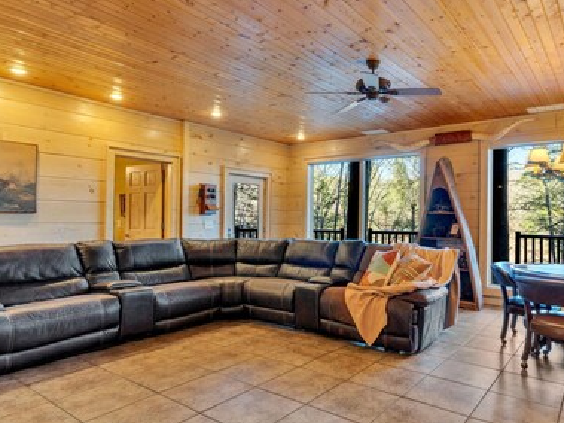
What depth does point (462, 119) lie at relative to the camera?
5.50m

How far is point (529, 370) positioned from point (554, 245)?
333 centimetres

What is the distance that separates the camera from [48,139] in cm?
532

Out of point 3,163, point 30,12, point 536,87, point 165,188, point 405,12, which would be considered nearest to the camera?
point 405,12

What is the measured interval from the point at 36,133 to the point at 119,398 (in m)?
3.59

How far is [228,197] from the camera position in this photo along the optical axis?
7027mm

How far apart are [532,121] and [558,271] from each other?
2.67 meters

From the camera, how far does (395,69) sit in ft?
12.6

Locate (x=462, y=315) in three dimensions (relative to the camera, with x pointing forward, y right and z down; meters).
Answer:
(4.87, 2.34, 1.34)

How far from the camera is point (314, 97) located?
4953 millimetres

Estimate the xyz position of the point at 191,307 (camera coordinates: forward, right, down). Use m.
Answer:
(4.59, -0.93, 1.04)

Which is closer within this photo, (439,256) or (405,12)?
(405,12)

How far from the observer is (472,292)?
5.18 metres

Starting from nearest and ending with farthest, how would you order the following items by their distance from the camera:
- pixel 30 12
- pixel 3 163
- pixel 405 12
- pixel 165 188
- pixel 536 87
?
pixel 405 12 → pixel 30 12 → pixel 536 87 → pixel 3 163 → pixel 165 188

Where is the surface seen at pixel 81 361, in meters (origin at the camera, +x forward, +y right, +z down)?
(3.70, -1.63, 1.26)

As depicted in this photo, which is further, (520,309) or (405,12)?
(520,309)

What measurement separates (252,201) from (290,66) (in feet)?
12.8

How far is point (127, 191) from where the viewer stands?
7.13 m

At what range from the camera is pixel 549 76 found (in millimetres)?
3708

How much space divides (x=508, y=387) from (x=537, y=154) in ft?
6.92

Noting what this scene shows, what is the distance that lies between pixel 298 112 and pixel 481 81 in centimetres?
251

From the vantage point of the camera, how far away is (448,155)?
576cm

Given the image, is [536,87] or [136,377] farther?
[536,87]
